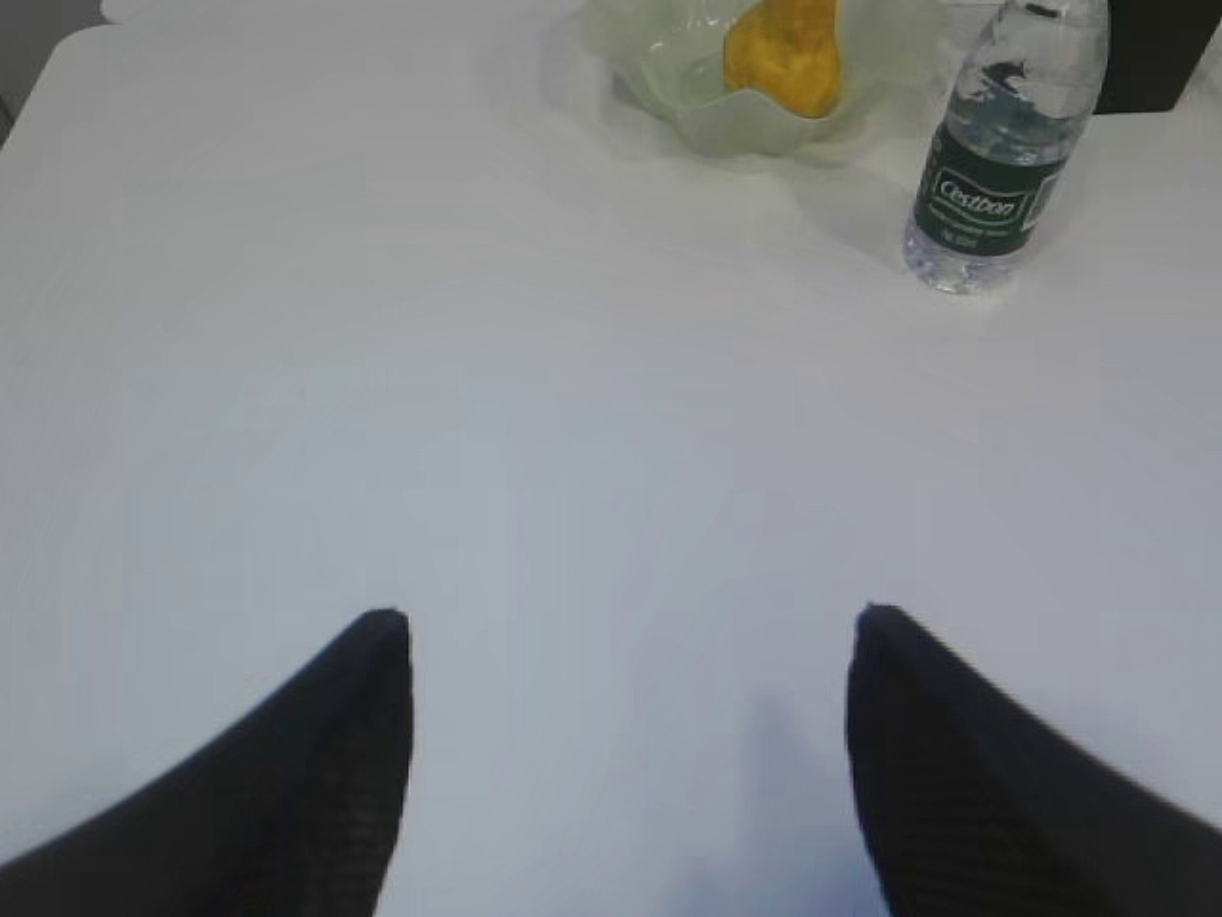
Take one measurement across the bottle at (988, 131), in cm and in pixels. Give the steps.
Actual size ~ 5.8 cm
Endpoints: (944, 114), (1065, 162)
Size in the image = sqrt((1065 - 944)**2 + (162 - 114)**2) = 130 px
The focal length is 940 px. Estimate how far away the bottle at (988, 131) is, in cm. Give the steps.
Distance from the camera = focal length * actual size / size in the image = 940 * 5.8 / 130 = 41.9 cm
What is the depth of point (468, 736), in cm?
34.0
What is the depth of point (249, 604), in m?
0.370
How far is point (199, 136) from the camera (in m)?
0.556
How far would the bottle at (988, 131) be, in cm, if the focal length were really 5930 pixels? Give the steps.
Distance from the camera = focal length * actual size / size in the image = 5930 * 5.8 / 130 = 264.6 cm
